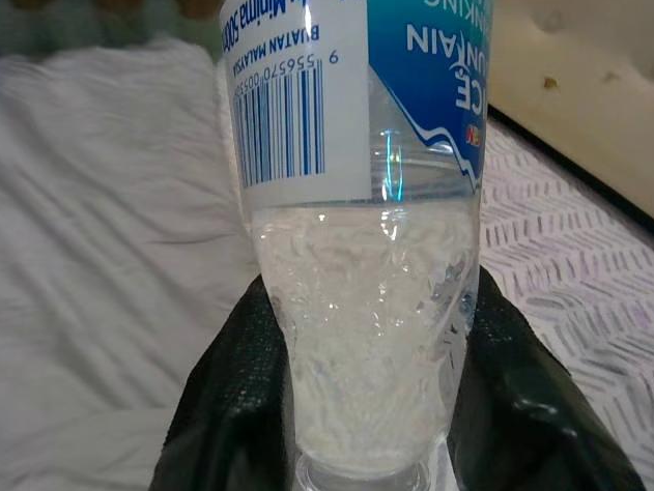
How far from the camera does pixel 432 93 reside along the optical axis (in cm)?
6.5

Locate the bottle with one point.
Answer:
[359,285]

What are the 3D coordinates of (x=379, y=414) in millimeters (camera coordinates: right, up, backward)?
(10, -31, -77)

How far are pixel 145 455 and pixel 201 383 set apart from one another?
0.931 feet

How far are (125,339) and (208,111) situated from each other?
413 millimetres

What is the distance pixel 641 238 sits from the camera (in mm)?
524

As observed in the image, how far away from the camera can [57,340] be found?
35.3cm

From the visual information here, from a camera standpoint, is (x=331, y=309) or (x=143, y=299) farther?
(x=143, y=299)

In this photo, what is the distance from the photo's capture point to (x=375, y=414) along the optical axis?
0.08 m

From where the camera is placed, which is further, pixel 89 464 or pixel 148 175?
pixel 148 175

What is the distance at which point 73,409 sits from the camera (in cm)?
31.3

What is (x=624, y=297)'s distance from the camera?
1.478ft

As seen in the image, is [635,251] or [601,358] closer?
[601,358]

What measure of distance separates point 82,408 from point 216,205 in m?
0.25

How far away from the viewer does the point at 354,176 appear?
65 mm

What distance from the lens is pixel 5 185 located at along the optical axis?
1.562 feet

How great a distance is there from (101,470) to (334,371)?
0.29 m

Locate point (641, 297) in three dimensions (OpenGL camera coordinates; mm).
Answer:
(343, -57, -452)
